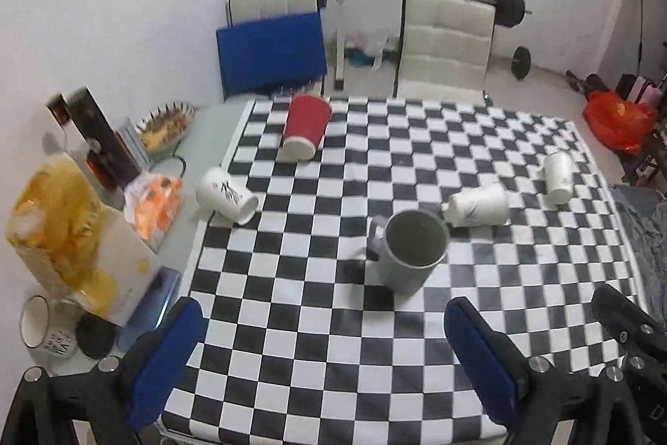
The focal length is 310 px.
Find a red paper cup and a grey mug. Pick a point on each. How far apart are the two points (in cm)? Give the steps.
Red paper cup: at (305, 126), depth ≈ 55.5 cm
Grey mug: at (410, 254), depth ≈ 42.2 cm
Offset across the image ≈ 26.6 cm
Depth offset = 55.5 - 42.2 = 13.3 cm
Total distance = √(offset across the image² + depth offset²) = √(26.6² + 13.3²) = 29.7 cm
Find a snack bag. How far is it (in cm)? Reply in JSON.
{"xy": [64, 241], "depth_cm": 27.8}
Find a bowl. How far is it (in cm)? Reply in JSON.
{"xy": [167, 125], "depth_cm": 67.3}
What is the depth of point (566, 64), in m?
2.008
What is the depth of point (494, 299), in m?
0.412
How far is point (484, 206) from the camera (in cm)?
44.3
